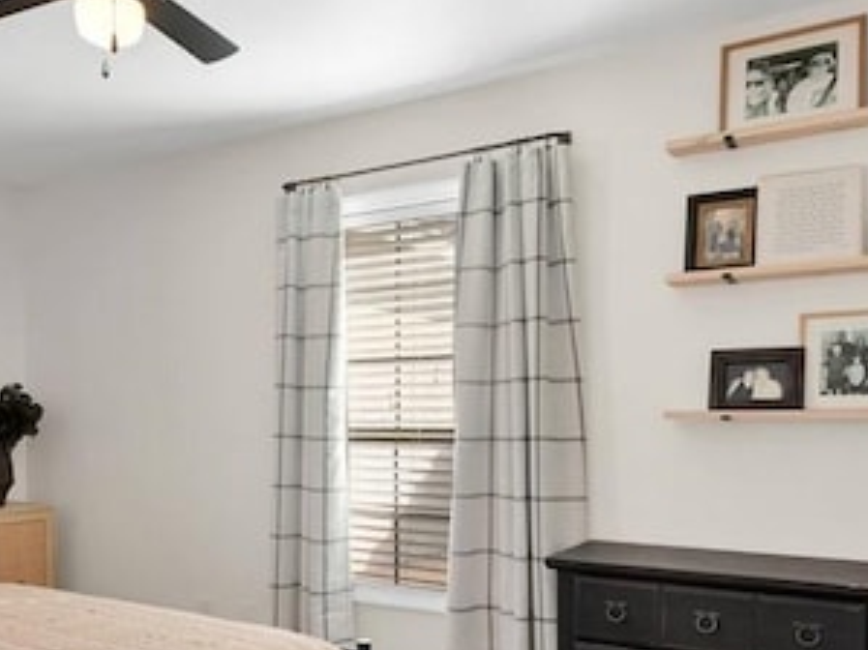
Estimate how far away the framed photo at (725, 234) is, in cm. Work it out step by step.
Opposite edges: (721, 190), (721, 270)
True size ≈ 26.8 cm
Apparent size = 270 - 190 = 80 px
Focal length ≈ 900 px
Depth = focal length × true size / apparent size = 900 × 26.8 / 80 = 301.5 cm
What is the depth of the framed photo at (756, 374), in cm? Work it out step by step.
Opposite edges: (709, 379), (804, 377)
True size ≈ 31.2 cm
Apparent size = √((804 - 709)² + (379 - 377)²) = 95 px
Depth = focal length × true size / apparent size = 900 × 31.2 / 95 = 295.6 cm
